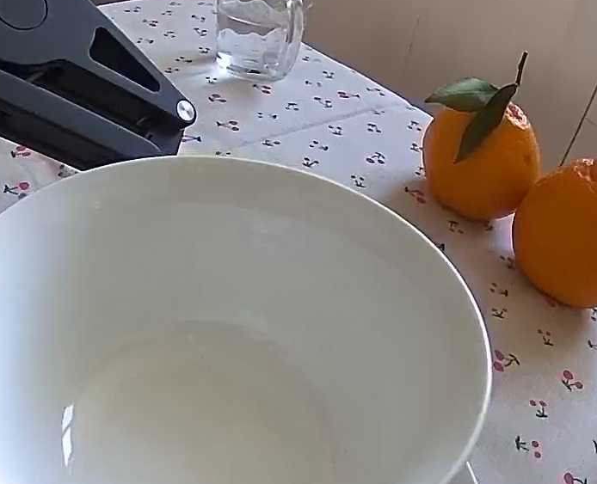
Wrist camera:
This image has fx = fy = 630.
The depth of the point at (26, 137) is 16.6 centimetres.
Checking the point at (126, 265) against the green leaf at (487, 119), the farther from the camera turns out to be the green leaf at (487, 119).
The depth of the point at (343, 219) is 14.7 centimetres.
